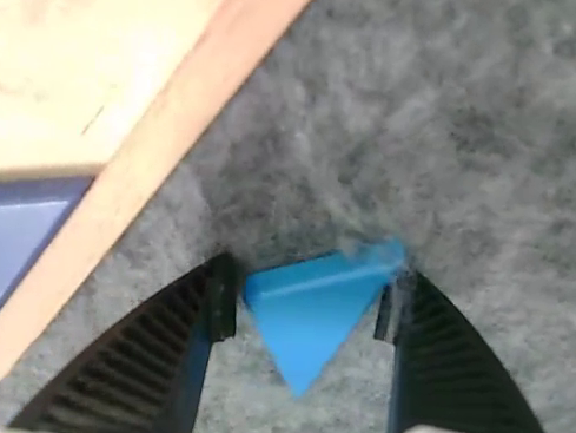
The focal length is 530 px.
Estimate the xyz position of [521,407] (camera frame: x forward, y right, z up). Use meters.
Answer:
(0.085, 0.036, -0.030)

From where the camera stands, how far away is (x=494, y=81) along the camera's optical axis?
0.094 meters

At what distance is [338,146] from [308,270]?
1.10 inches

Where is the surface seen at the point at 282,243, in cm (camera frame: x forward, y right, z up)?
(11.3, -0.1, -0.6)

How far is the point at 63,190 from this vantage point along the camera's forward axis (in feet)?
0.323

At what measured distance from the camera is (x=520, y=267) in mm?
117

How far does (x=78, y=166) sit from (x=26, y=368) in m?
0.062

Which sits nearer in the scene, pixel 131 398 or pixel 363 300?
pixel 131 398

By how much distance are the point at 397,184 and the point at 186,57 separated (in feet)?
0.156

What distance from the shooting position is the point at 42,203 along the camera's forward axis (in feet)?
0.320

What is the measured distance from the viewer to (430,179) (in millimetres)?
105

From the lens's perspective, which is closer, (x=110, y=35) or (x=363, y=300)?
(x=110, y=35)

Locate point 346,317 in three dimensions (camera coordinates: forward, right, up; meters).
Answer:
(0.116, 0.013, -0.022)

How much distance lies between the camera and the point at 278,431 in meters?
0.146

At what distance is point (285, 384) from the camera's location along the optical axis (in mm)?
136

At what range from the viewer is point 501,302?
0.122 metres

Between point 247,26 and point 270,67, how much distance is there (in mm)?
12

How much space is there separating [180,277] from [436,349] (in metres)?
0.053

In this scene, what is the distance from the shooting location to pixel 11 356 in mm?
119

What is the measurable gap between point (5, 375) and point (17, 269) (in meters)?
0.033
